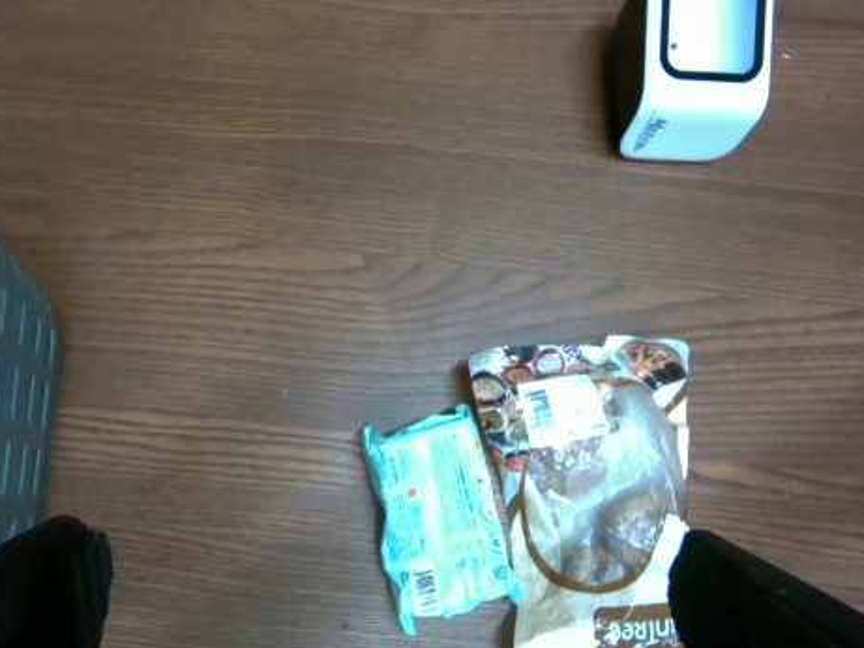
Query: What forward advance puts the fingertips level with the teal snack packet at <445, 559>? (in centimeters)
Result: Looks like 19.6 cm.
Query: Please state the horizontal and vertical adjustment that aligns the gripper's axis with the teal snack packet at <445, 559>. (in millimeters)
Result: The gripper should go 37 mm to the right and 203 mm down.
